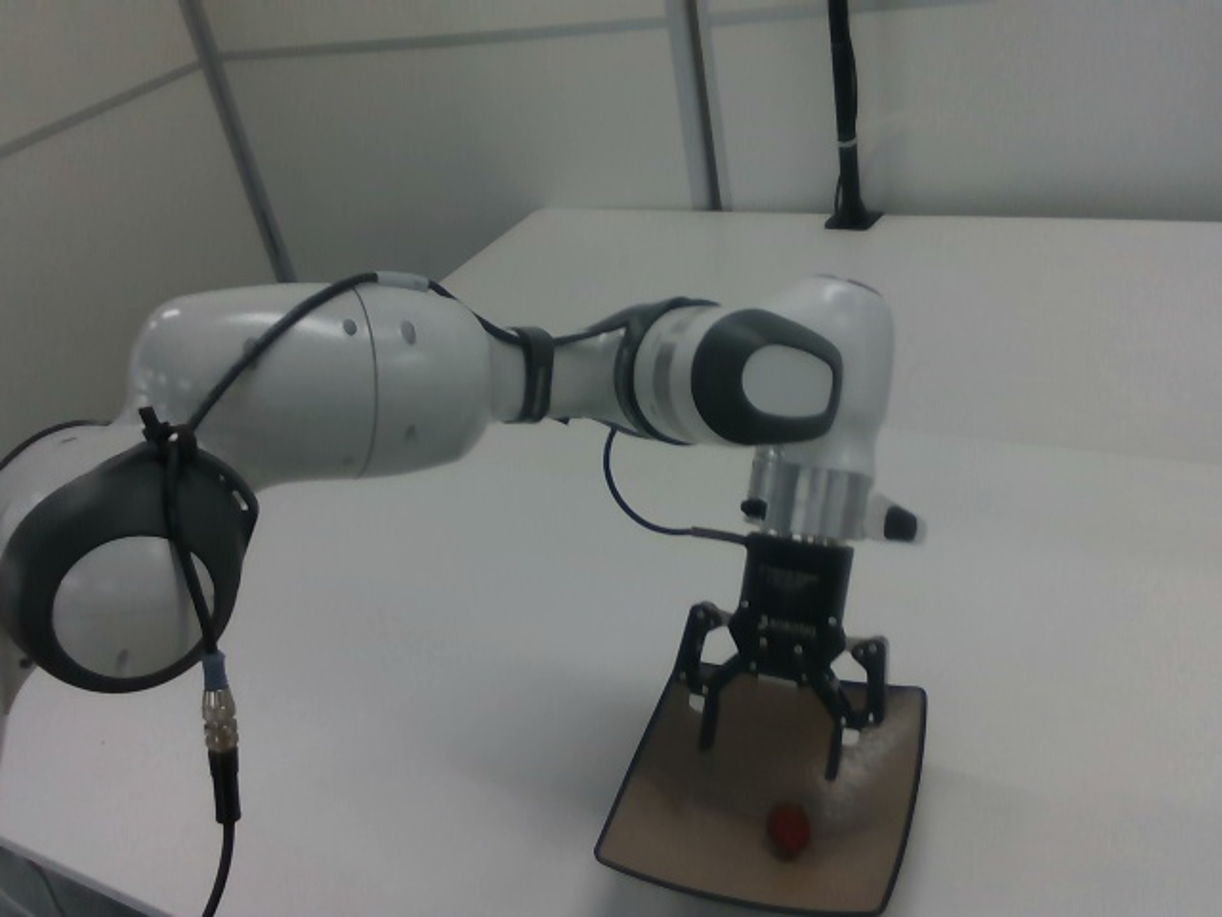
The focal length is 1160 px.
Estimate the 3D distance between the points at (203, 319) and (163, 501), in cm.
10.3
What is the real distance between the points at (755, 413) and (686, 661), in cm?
20.8
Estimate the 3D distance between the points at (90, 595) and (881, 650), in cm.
50.6
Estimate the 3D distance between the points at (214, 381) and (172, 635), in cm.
12.7
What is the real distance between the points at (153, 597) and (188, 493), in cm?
5.1
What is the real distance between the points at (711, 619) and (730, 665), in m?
0.037
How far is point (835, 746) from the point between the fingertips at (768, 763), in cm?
5.4
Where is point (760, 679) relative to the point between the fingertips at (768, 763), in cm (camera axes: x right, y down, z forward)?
-0.6, -6.1, -0.6
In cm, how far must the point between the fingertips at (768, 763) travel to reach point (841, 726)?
6.3
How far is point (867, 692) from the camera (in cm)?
79.3
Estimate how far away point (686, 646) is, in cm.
83.8
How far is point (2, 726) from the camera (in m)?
0.583
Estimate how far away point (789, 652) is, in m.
0.813
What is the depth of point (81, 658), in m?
0.517
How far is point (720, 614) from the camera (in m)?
0.837
